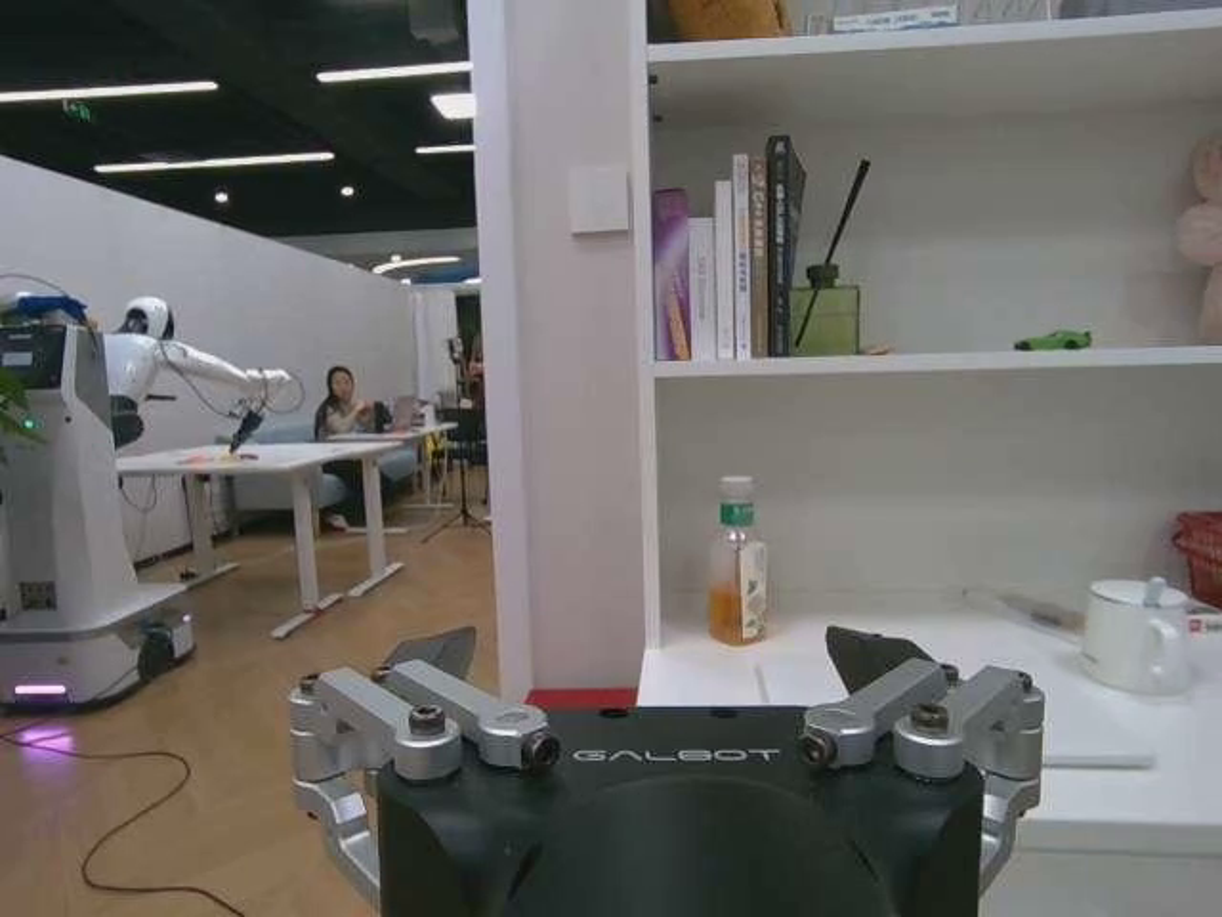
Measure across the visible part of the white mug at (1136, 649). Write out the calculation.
Real size ≈ 11.1 cm
Edges: (1136, 581), (1136, 690)
Size in pixels = 690 - 581 = 109 px
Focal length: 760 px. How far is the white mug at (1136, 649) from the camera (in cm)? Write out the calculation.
Distance from the camera = focal length * real size / size in pixels = 760 * 11.1 / 109 = 77.4 cm
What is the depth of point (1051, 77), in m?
0.88
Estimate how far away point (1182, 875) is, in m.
0.55
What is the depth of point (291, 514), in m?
5.32
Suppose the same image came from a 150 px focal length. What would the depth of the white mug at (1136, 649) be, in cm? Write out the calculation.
Distance from the camera = focal length * real size / size in pixels = 150 * 11.1 / 109 = 15.3 cm
